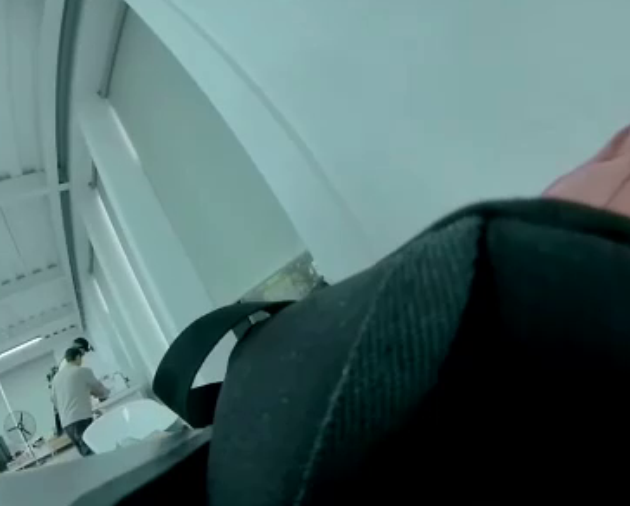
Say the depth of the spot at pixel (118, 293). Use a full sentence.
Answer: Looking through the camera, the spot at pixel (118, 293) is about 1622 millimeters away.
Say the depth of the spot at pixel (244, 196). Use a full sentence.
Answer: Looking through the camera, the spot at pixel (244, 196) is about 831 millimeters away.
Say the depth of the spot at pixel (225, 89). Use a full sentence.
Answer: Looking through the camera, the spot at pixel (225, 89) is about 525 millimeters away.
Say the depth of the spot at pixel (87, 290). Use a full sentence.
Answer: Looking through the camera, the spot at pixel (87, 290) is about 2955 millimeters away.
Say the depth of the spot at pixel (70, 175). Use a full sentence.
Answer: Looking through the camera, the spot at pixel (70, 175) is about 1596 millimeters away.
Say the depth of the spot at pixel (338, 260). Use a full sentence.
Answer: Looking through the camera, the spot at pixel (338, 260) is about 480 millimeters away.
